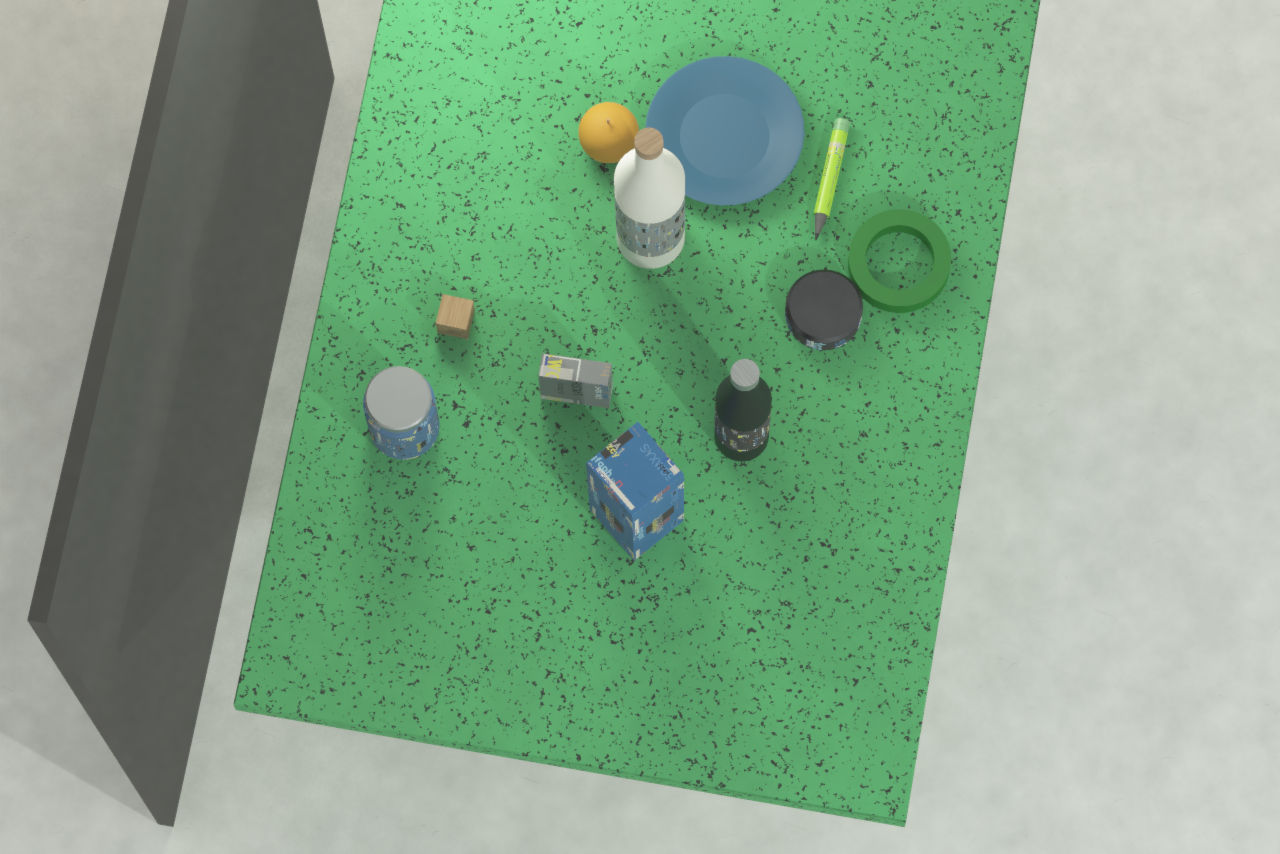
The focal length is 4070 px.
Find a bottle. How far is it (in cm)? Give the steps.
Pixel: (650, 202)
Edges: (615, 198), (684, 198)
Size in pixels = 684 - 615 = 69 px
True size ≈ 7.4 cm
Depth = focal length × true size / size in pixels = 4070 × 7.4 / 69 = 436.5 cm
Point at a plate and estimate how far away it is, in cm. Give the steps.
Pixel: (729, 128)
Edges: (691, 63), (768, 192)
Size in pixels = √((768 - 691)² + (192 - 63)²) = 150 px
True size ≈ 17.4 cm
Depth = focal length × true size / size in pixels = 4070 × 17.4 / 150 = 472.1 cm
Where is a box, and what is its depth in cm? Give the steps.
Pixel: (575, 380)
Edges: (538, 375), (612, 386)
Size in pixels = √((612 - 538)² + (386 - 375)²) = 75 px
True size ≈ 8.1 cm
Depth = focal length × true size / size in pixels = 4070 × 8.1 / 75 = 439.6 cm
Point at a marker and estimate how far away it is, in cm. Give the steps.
Pixel: (830, 173)
Edges: (815, 239), (843, 119)
Size in pixels = √((843 - 815)² + (239 - 119)²) = 123 px
True size ≈ 14.2 cm
Depth = focal length × true size / size in pixels = 4070 × 14.2 / 123 = 469.9 cm
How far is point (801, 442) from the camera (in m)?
4.454
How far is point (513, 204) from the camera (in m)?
4.535
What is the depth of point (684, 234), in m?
4.501
